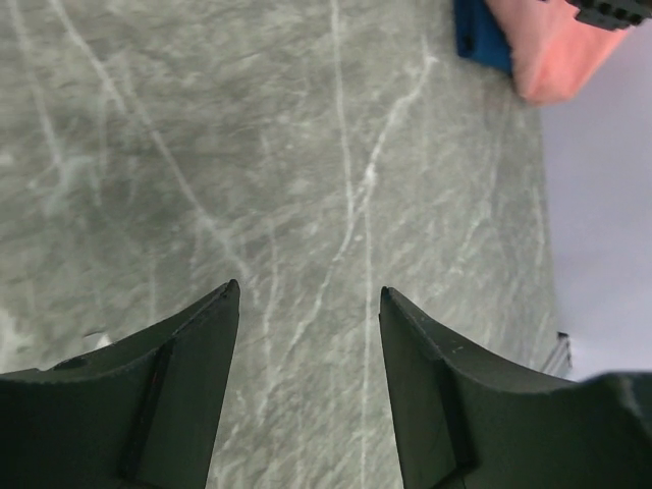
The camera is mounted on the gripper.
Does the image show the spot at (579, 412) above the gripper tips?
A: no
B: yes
A: no
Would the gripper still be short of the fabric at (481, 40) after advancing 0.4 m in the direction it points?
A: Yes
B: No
B: No
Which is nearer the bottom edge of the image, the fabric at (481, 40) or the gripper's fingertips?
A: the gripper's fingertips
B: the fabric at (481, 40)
A: the gripper's fingertips
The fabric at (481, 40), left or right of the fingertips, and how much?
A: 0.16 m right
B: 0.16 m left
A: 0.16 m right
